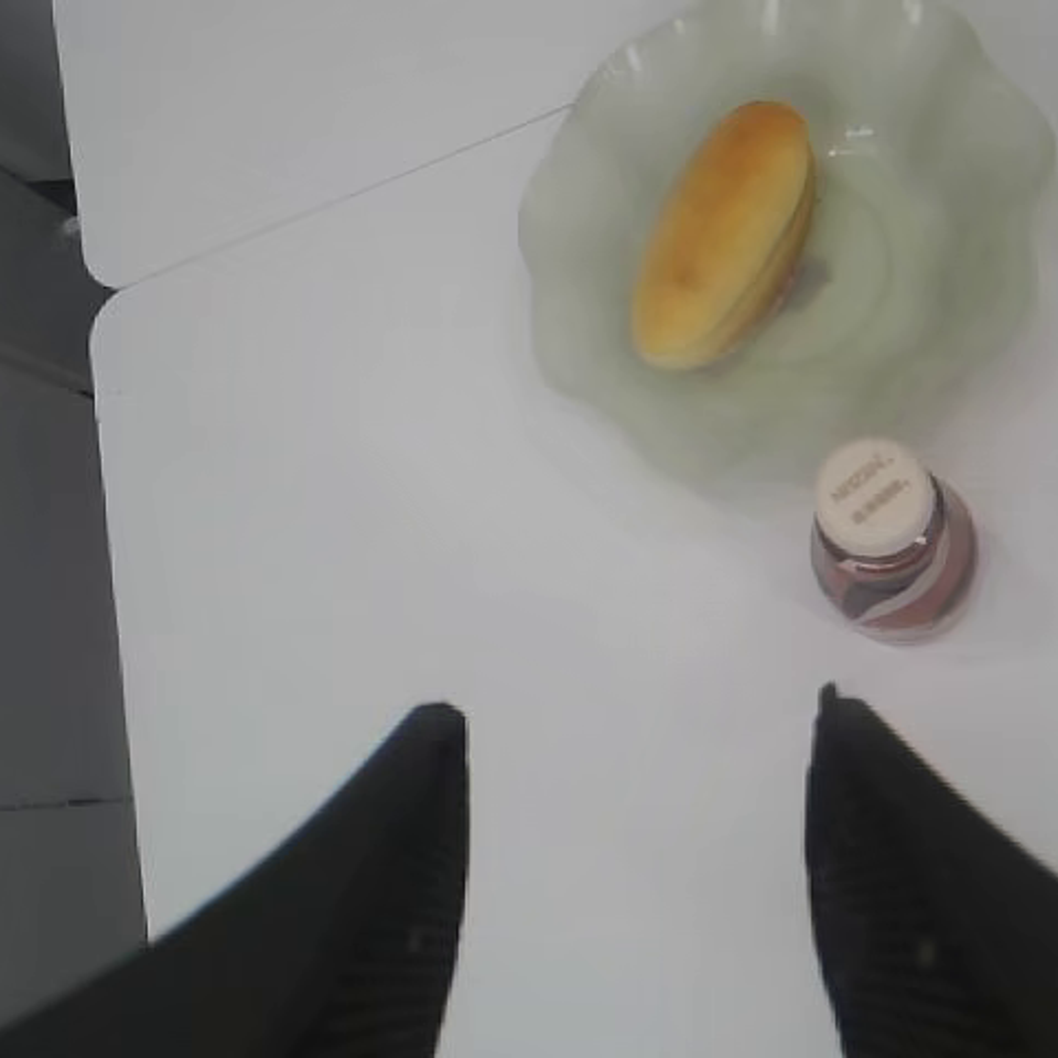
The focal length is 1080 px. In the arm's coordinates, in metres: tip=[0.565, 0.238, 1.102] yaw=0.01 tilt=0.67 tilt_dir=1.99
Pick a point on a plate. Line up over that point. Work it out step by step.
Plate: pixel (574, 245)
Where the gripper would land: (875, 768)
Error right in the picture ≈ -0.117 m
Error up in the picture ≈ 0.223 m
Picture right, in the arm's axes = (cos(yaw), sin(yaw)) = (cos(0.01), sin(0.01)) = (1.000, 0.010)
Picture up, in the arm's axes = (-sin(yaw), cos(yaw)) = (-0.010, 1.000)
Move = error right × picture right + error up × picture up = -0.117 × (1.000, 0.010) + 0.223 × (-0.010, 1.000) = (-0.119, 0.222) m
Goal = tip + move = (0.565, 0.238) + (-0.119, 0.222) = (0.446, 0.460) m
Distance to move = √((-0.119)² + 0.222²) = 0.252 m
Lined up before the move (within 0.02 m)? 0.252 ≥ 0.02, so no
